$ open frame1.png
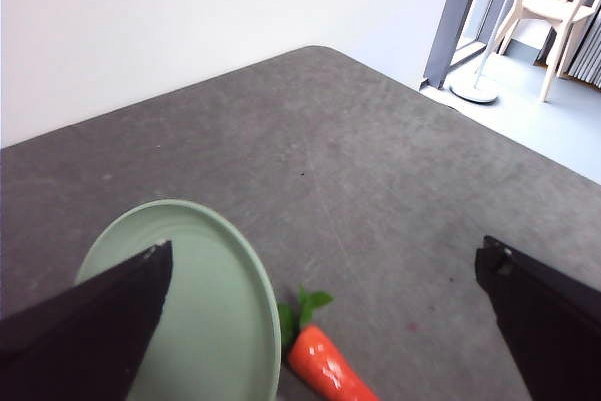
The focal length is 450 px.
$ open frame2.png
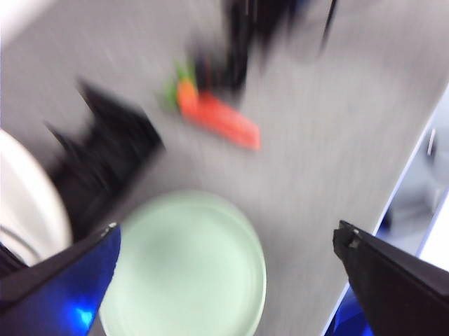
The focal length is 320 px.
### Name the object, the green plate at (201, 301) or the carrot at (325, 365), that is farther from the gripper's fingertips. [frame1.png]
The carrot.

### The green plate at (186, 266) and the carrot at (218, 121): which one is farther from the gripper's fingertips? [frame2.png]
The carrot.

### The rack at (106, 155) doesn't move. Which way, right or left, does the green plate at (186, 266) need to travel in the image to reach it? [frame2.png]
Left.

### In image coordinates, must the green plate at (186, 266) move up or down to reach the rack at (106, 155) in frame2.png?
Up.

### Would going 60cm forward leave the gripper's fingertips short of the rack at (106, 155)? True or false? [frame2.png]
False.

